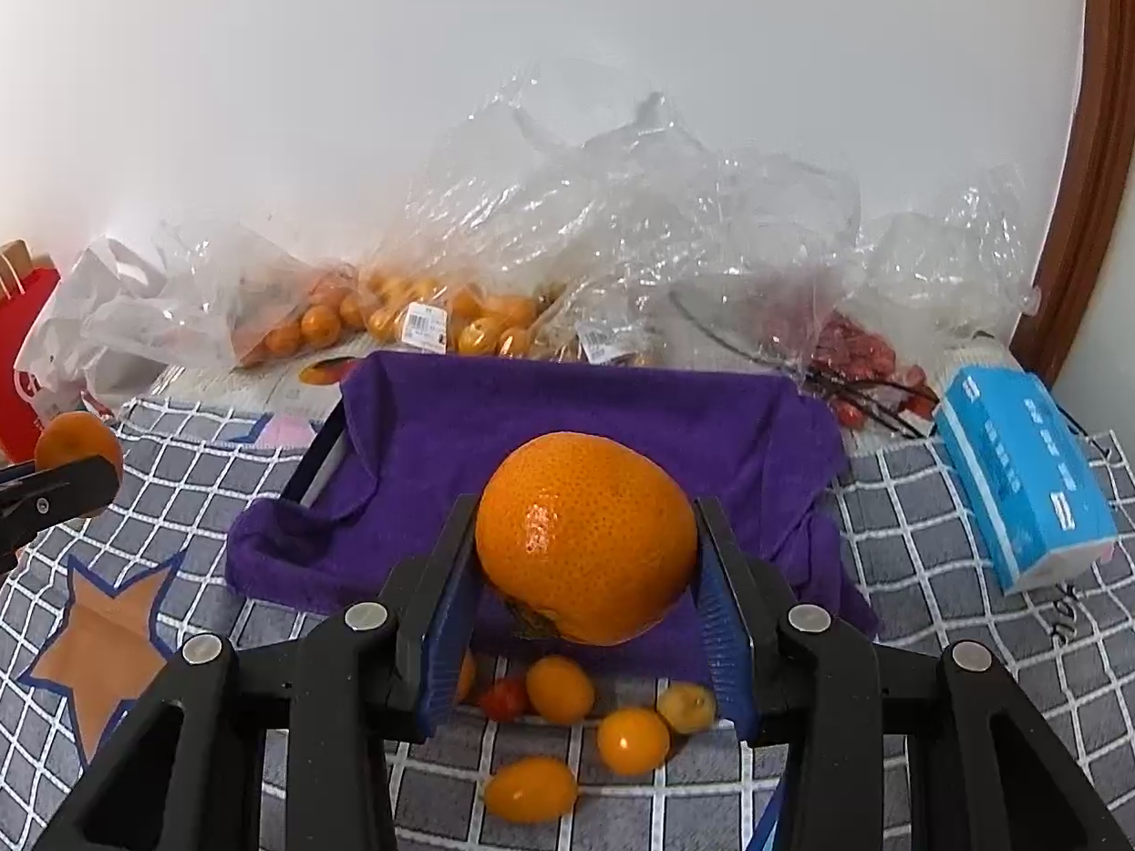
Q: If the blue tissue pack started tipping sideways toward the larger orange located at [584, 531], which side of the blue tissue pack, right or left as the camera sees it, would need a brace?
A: left
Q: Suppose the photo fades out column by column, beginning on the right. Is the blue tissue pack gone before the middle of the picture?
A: yes
